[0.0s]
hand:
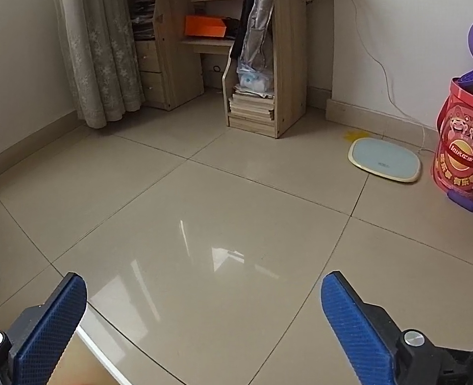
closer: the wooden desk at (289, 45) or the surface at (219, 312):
the surface at (219, 312)
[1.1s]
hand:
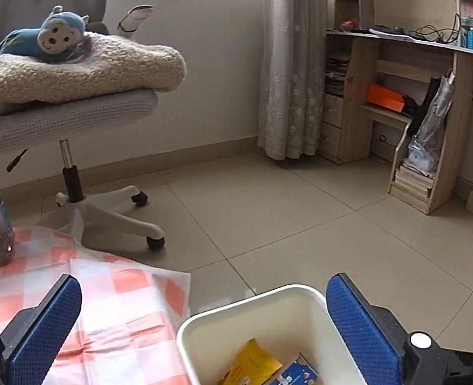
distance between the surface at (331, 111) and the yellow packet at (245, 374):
55.1 inches
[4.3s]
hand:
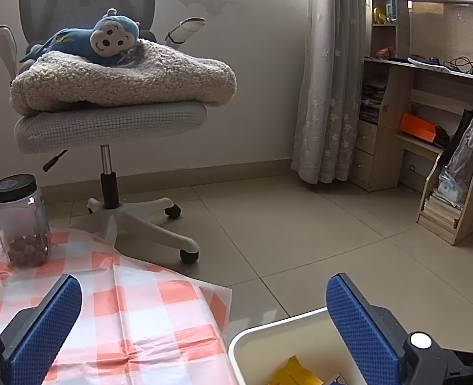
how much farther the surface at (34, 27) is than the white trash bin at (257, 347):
12.9 inches
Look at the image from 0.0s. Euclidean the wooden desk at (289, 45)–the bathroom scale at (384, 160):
21.2 inches
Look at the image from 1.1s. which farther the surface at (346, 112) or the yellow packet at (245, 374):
the surface at (346, 112)
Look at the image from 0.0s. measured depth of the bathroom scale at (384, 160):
38.9 inches
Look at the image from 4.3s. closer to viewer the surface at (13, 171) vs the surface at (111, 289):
the surface at (111, 289)
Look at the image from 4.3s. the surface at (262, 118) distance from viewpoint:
61.7 inches
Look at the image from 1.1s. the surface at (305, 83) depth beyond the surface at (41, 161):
7.4 inches
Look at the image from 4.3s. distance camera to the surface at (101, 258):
19.8 inches
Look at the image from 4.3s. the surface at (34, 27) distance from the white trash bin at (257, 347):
42.4 inches
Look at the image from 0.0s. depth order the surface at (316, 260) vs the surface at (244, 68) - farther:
the surface at (244, 68)
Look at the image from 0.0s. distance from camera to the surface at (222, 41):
48.7 inches
